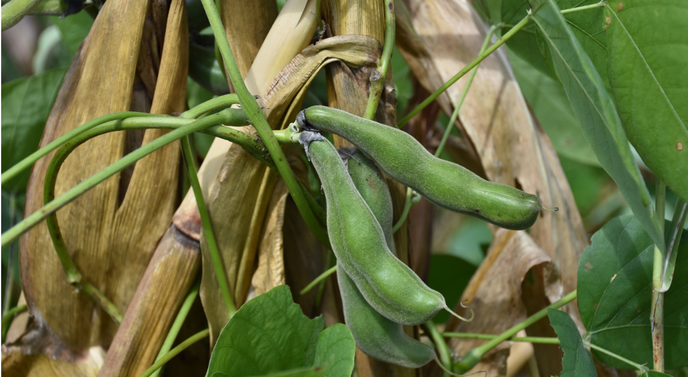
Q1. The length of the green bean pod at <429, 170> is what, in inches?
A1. 3.8 inches

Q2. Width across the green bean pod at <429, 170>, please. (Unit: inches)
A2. 0.6 inches

